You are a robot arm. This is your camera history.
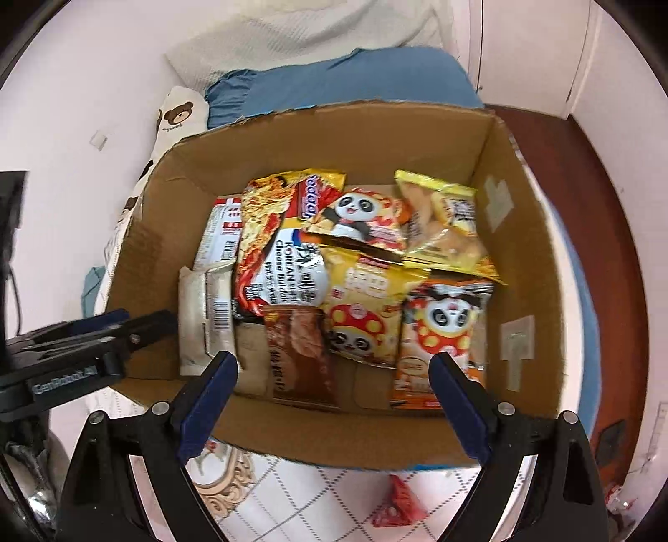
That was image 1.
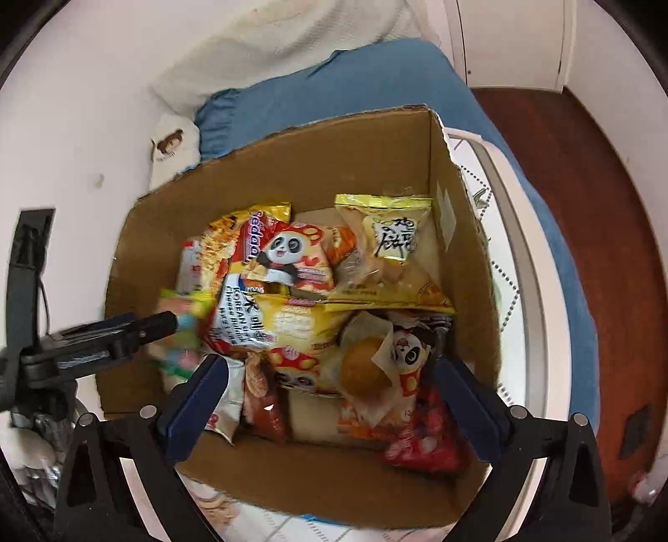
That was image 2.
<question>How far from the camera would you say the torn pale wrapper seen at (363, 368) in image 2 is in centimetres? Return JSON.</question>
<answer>{"estimate_cm": 16.0}</answer>
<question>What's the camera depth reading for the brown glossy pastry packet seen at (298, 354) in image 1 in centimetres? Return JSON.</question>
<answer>{"estimate_cm": 19.6}</answer>
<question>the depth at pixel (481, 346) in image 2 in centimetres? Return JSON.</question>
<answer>{"estimate_cm": 11.1}</answer>
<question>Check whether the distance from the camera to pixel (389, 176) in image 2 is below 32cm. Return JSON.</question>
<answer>{"estimate": true}</answer>
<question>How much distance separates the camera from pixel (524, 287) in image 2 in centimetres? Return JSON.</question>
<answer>{"estimate_cm": 16.4}</answer>
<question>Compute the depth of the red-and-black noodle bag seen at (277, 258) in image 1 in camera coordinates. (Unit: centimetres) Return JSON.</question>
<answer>{"estimate_cm": 21.7}</answer>
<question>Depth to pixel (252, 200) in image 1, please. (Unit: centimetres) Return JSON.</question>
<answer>{"estimate_cm": 24.2}</answer>
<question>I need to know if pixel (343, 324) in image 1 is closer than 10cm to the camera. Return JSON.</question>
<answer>{"estimate": false}</answer>
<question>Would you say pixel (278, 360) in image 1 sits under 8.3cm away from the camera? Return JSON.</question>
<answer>{"estimate": false}</answer>
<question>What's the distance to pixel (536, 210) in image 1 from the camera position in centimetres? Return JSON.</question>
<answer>{"estimate_cm": 12.3}</answer>
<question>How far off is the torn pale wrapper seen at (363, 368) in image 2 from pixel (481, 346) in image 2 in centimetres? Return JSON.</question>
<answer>{"estimate_cm": 7.7}</answer>
